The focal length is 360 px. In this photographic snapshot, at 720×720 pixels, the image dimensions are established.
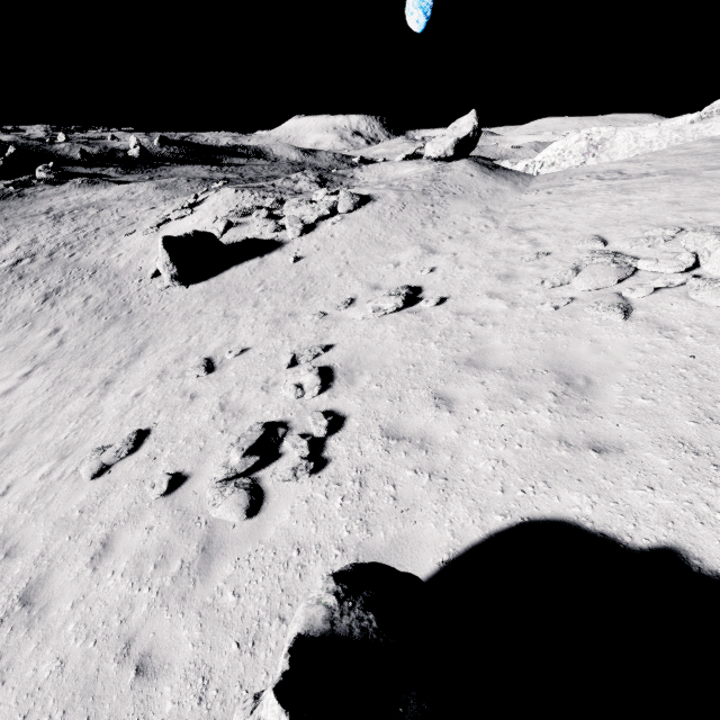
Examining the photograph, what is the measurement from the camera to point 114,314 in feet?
53.4

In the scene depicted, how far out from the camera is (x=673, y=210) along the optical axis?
1011cm

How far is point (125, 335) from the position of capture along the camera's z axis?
14078mm

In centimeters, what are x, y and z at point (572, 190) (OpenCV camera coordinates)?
(932, -744, 1583)

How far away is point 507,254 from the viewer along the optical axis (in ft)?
36.6

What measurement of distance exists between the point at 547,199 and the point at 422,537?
16272 mm

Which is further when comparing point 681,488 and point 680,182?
point 680,182

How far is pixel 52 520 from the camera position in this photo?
22.0 ft

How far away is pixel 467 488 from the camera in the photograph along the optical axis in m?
4.79

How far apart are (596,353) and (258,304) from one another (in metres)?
10.8

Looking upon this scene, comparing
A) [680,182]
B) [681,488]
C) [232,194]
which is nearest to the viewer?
[681,488]

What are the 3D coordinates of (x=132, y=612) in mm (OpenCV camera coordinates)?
(-2974, 3297, 4699)

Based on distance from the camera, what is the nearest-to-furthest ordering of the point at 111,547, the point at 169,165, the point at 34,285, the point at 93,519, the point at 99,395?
the point at 111,547 → the point at 93,519 → the point at 99,395 → the point at 34,285 → the point at 169,165

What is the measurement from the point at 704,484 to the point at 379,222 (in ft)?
52.4

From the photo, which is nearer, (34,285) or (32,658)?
(32,658)

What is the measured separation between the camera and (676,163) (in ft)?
47.8

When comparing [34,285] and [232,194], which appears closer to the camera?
[34,285]

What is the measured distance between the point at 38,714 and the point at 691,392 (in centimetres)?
886

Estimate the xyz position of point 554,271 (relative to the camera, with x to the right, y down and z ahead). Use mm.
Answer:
(4666, -2123, 8656)

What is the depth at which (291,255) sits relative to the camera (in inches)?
633

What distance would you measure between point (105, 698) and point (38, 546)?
3.63m

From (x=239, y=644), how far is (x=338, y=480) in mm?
2249

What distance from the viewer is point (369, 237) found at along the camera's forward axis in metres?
16.5
